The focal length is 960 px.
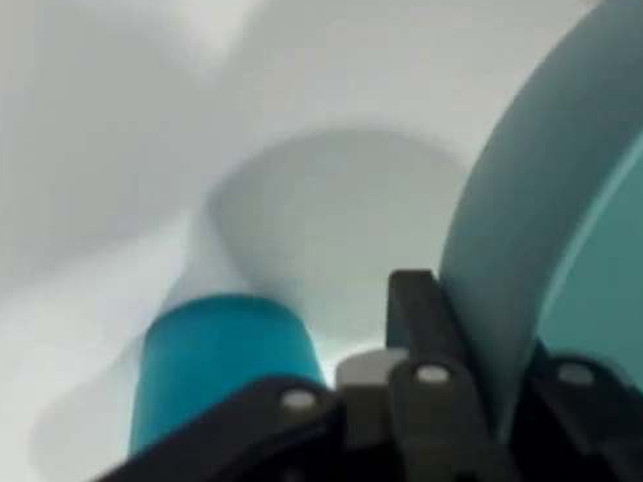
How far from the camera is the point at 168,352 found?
30.9cm

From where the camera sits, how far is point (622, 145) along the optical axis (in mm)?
125

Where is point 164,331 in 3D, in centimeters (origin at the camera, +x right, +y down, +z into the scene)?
(-5.3, 3.0, 31.8)

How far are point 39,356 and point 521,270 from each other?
0.24 meters

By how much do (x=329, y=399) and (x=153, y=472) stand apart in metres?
0.03

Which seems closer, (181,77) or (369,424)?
(369,424)

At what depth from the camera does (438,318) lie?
0.15 metres

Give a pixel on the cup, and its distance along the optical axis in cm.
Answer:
(221, 352), 30.0 cm

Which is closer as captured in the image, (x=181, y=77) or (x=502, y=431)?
(x=502, y=431)

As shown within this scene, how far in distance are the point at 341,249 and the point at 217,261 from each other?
0.136ft

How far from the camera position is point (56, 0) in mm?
241

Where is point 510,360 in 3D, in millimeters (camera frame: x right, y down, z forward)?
(26, 16, 134)

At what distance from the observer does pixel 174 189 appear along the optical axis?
0.952 ft

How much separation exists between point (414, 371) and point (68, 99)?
165 mm

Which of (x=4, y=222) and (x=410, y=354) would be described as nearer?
(x=410, y=354)

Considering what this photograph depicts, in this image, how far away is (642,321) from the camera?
21.6 cm

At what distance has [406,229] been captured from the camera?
0.32 meters

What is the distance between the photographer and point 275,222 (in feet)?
1.00
